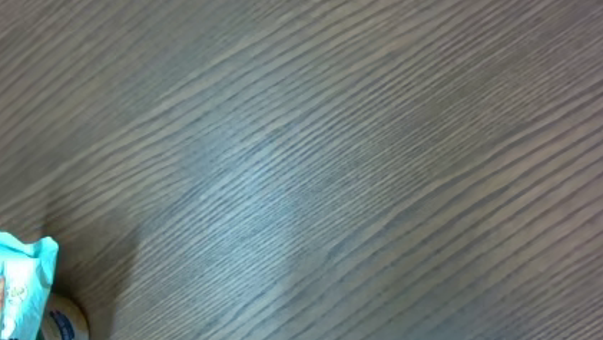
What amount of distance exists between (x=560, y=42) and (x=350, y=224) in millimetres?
192

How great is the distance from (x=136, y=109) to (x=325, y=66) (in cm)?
14.7

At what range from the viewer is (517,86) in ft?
1.129

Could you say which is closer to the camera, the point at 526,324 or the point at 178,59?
the point at 526,324

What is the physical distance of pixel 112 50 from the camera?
35.6 centimetres

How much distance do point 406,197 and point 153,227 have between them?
18.5 cm

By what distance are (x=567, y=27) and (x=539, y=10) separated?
2.2 centimetres

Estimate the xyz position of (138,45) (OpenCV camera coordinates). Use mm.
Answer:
(-128, -97, 356)

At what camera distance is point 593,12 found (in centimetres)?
34.9

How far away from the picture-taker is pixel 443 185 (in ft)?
1.106

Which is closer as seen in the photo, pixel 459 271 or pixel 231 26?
pixel 459 271

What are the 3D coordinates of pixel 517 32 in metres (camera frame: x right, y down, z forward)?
(0.150, -0.096, 0.349)

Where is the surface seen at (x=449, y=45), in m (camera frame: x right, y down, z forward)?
(0.104, -0.088, 0.349)

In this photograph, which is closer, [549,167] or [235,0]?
[549,167]

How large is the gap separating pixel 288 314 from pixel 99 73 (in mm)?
235

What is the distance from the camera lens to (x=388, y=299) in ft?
1.078

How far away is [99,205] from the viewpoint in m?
0.342

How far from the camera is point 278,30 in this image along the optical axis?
35.4 cm

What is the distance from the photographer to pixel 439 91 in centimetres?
34.5

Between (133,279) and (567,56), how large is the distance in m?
0.347

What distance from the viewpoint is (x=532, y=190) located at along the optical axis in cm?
33.5
